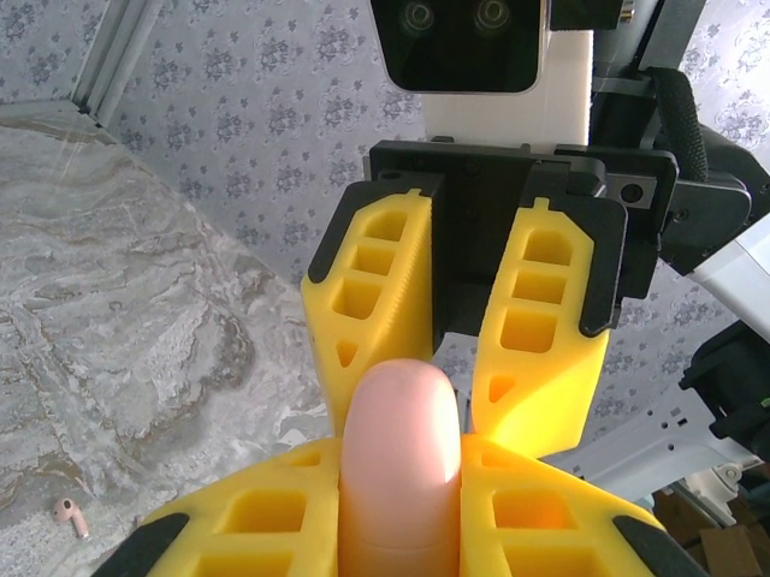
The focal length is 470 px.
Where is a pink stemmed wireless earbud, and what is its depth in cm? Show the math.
Position in the image: (65, 510)
Edges: (59, 501), (83, 537)
Apparent span = sqrt((83 - 59)**2 + (537 - 501)**2) = 43 px
Actual span ~ 3.1 cm
Depth = focal length * actual span / apparent span = 470 * 3.1 / 43 = 33.9 cm
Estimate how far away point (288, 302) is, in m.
0.68
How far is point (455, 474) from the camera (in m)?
0.07
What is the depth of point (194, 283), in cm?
58.1
